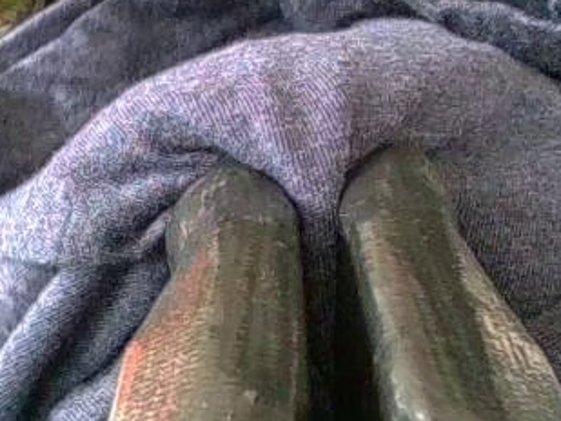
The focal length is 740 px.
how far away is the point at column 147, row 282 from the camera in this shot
Close to 9.8 centimetres.
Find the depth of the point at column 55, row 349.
10.0 centimetres, roughly.
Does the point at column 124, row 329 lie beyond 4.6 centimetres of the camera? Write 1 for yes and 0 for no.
1
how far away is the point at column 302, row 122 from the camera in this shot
The point at column 302, row 122 sits about 8.8 centimetres away.
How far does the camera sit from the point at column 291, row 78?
It's 9.2 centimetres away.
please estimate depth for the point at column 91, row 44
It's roughly 12.9 centimetres from the lens.
